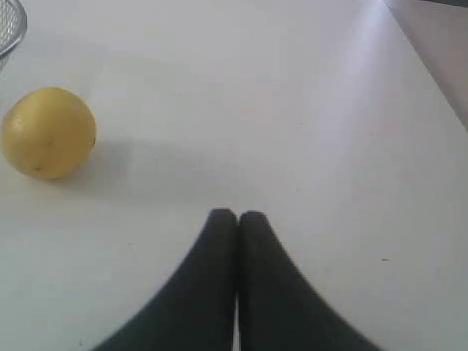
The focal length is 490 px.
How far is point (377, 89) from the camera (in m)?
0.520
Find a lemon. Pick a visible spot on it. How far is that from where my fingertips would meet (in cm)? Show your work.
Where the fingertips would meet: at (235, 247), depth ~ 12.0 cm
Lemon: at (49, 132), depth ~ 31.2 cm
Ahead = object depth - fingertip depth = 31.2 - 12.0 = 19.2 cm
Right of the fingertips ~ -11.8 cm
Down from the fingertips ~ -2.2 cm
Total distance = sqrt(ahead**2 + right**2 + down**2) = sqrt(19.2**2 + (-11.8)**2 + (-2.2)**2) = 22.6 cm
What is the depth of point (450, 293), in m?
0.320
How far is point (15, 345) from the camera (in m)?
0.249
